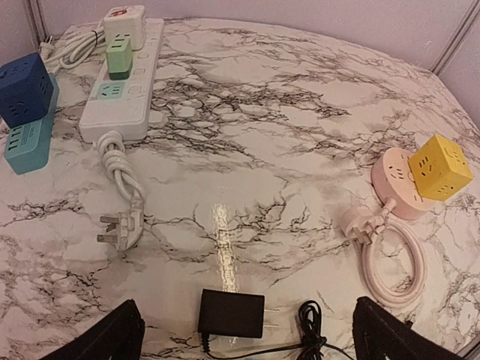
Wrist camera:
Operator: Tapping the yellow cube plug on its left edge sends it which way, toward the centre or away from the centre of the image?
a: toward the centre
b: away from the centre
Robot: b
Operator: Relative to the yellow cube plug, is a rightward gripper move in the camera view a move away from or toward it?
a: away from
b: toward
Robot: b
